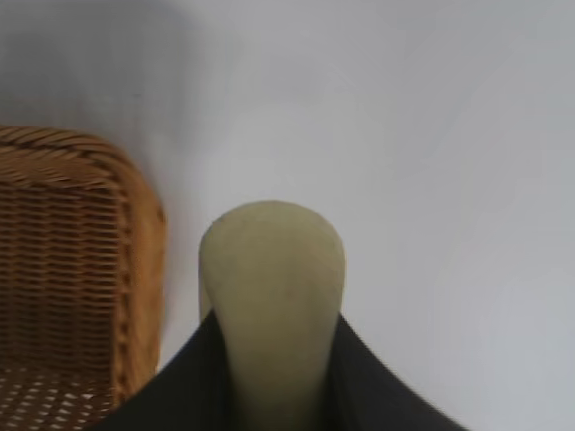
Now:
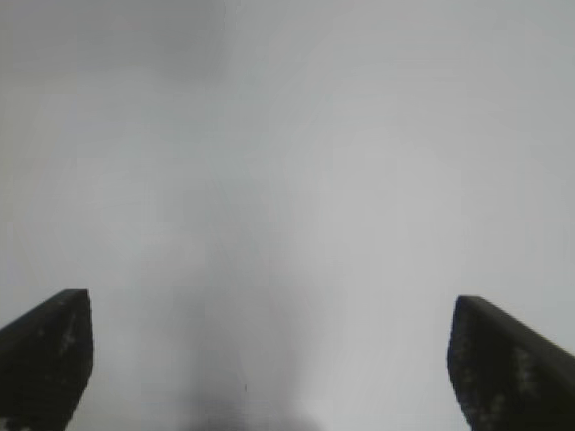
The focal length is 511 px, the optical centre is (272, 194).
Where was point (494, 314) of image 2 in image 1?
on the gripper
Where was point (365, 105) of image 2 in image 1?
out of view
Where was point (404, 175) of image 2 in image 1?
out of view
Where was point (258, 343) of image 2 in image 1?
out of view
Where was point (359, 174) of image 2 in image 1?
out of view
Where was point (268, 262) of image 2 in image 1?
out of view
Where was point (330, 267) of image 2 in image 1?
out of view
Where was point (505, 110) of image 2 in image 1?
out of view
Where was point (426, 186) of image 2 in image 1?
out of view
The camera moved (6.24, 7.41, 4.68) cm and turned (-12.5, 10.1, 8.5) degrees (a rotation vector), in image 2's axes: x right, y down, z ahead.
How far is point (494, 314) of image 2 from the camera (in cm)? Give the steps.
Match in image 1: it moves with the camera, so can't triangulate
Depth: about 10.7 cm
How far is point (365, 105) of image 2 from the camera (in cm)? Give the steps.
Match in image 1: out of view, so can't triangulate
Depth: about 28.2 cm
